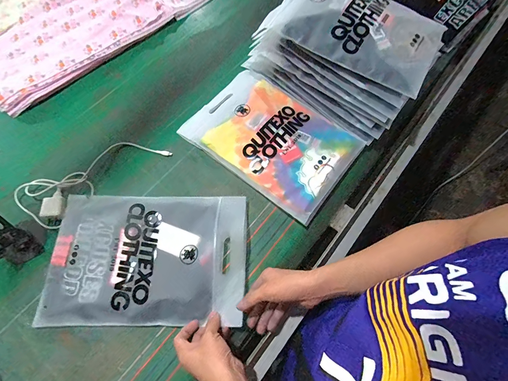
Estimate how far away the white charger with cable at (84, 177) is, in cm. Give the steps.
Endpoints: (26, 213), (169, 151)
Real span ≈ 33.3 cm
Apparent span = √((169 − 26)² + (213 − 151)²) = 156 px
Focal length ≈ 280 px
Depth = focal length × real span ÷ apparent span = 280 × 33.3 ÷ 156 = 59.8 cm
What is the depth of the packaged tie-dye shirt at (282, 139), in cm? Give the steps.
Endpoints: (213, 97), (334, 185)
Real span ≈ 33.9 cm
Apparent span = √((334 − 213)² + (185 − 97)²) = 150 px
Depth = focal length × real span ÷ apparent span = 280 × 33.9 ÷ 150 = 63.3 cm
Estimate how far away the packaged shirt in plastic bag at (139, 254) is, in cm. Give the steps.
Endpoints: (50, 260), (246, 263)
Real span ≈ 37.2 cm
Apparent span = √((246 − 50)² + (263 − 260)²) = 196 px
Depth = focal length × real span ÷ apparent span = 280 × 37.2 ÷ 196 = 53.1 cm
